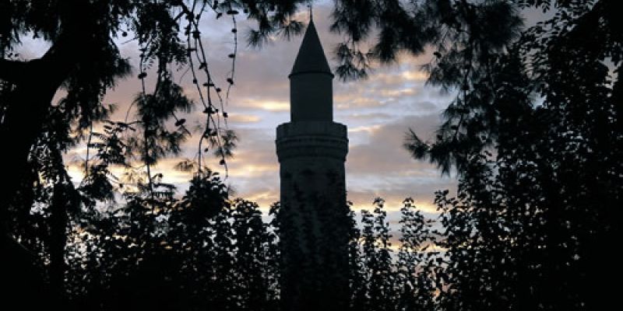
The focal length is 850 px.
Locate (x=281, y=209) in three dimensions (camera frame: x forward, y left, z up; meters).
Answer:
(17.64, 0.62, -1.12)

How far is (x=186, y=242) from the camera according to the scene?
593 inches

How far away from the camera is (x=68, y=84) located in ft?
29.8

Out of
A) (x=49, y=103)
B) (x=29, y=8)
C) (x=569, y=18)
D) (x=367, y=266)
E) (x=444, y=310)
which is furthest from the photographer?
(x=367, y=266)

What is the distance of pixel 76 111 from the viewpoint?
788 cm

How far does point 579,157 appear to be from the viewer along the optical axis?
12.3 meters

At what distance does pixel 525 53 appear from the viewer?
11766 mm

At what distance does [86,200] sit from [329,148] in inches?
1155

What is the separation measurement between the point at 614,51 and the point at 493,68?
2830mm

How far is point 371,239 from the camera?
691 inches

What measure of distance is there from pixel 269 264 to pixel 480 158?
5.75m

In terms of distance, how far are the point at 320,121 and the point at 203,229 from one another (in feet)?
77.5

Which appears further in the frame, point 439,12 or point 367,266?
point 367,266

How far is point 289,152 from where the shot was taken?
40094 mm

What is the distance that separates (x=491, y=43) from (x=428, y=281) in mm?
7573

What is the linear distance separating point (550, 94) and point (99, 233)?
809 centimetres

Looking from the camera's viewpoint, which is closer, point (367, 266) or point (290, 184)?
point (367, 266)

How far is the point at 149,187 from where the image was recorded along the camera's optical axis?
655 centimetres

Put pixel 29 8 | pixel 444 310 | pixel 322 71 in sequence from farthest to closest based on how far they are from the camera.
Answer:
pixel 322 71 → pixel 444 310 → pixel 29 8

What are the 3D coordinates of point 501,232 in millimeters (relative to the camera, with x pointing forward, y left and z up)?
(12742, -2844, -1146)

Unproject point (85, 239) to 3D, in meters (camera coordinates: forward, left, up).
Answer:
(17.23, 4.57, -1.71)

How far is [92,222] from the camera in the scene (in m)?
13.3
